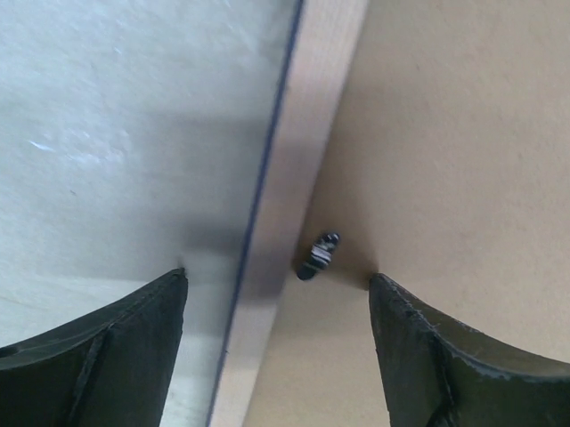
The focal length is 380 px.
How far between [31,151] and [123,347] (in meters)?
0.070

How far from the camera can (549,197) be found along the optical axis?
146 millimetres

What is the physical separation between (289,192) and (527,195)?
0.094 metres

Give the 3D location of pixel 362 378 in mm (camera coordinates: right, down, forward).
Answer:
(40, 85, 194)

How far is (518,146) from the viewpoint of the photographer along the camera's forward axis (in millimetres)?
134

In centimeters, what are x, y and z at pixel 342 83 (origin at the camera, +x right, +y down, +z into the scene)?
(1.8, -4.0, 11.8)

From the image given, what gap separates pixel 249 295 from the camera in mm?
158

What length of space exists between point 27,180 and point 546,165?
0.595 ft

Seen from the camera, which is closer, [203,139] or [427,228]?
[203,139]

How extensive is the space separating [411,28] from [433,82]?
0.018 meters

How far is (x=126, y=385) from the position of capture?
0.313 feet

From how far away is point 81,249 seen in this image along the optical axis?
14.0cm

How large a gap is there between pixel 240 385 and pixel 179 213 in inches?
3.95

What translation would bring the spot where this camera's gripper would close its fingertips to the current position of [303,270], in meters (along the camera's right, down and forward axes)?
(0.010, -0.003, 0.004)

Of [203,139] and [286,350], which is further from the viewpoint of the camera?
[286,350]

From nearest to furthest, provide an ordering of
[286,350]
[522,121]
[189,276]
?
[522,121] → [189,276] → [286,350]

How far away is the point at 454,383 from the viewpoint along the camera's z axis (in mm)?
70

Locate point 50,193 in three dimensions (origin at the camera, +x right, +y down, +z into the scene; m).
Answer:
(-0.077, -0.007, 0.128)

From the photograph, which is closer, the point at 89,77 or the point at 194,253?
the point at 89,77

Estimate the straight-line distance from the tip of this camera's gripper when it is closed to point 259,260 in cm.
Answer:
1.0

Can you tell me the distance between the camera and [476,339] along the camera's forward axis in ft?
0.271

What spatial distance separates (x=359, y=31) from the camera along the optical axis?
0.110 metres

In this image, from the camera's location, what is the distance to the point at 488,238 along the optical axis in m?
0.154

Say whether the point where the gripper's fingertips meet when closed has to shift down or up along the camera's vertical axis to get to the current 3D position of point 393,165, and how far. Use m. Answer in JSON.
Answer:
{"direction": "up", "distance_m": 0.042}

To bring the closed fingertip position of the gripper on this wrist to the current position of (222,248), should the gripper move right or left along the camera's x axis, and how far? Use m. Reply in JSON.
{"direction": "left", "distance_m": 0.021}

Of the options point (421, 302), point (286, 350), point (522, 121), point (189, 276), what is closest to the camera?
point (421, 302)
